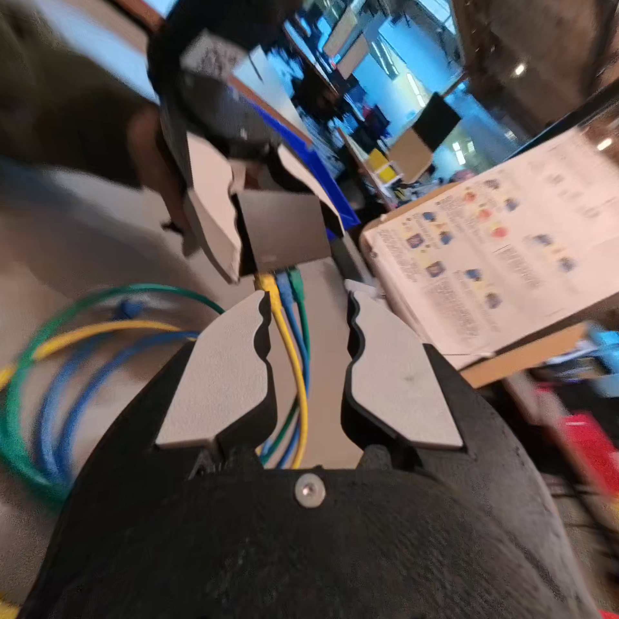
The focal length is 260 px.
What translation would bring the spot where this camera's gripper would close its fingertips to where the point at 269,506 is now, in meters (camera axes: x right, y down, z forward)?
(-0.007, 0.044, -0.097)

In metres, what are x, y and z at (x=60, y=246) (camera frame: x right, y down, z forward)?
(-0.207, -0.052, 0.216)

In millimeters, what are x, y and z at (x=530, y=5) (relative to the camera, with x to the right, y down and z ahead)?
(3352, -4609, 3939)

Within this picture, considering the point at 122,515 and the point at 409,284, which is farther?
the point at 409,284

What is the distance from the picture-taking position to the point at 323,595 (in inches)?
1.51

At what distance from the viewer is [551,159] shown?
1.549 feet

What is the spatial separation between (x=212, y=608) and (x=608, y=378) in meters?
5.446

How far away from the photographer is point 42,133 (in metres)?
0.179

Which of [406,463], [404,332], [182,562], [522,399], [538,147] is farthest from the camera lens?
[522,399]

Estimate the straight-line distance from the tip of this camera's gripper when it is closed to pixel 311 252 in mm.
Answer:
56

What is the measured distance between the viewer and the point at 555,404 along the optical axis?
1650 millimetres

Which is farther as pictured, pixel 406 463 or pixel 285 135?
pixel 285 135

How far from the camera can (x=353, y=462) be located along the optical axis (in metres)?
0.321

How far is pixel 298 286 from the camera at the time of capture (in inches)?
7.12

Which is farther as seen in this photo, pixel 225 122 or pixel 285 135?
pixel 285 135

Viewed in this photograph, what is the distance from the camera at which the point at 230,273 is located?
0.486 feet

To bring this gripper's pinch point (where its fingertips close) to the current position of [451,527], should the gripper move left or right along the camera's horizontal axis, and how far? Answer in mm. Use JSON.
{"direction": "right", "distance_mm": 25}

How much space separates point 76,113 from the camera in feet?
0.582

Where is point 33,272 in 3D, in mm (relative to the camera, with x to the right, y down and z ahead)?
(-208, -28, 195)

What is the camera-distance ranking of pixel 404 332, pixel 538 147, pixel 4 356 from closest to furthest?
1. pixel 404 332
2. pixel 4 356
3. pixel 538 147

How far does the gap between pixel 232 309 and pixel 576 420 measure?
6.900ft

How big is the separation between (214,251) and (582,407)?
112.08 inches

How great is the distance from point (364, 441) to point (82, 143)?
264mm

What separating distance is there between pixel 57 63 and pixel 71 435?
0.240 m

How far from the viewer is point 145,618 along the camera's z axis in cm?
3.7

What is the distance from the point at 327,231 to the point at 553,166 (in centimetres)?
41.9

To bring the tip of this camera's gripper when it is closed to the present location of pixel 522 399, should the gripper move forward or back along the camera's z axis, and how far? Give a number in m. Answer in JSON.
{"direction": "forward", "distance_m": 1.172}
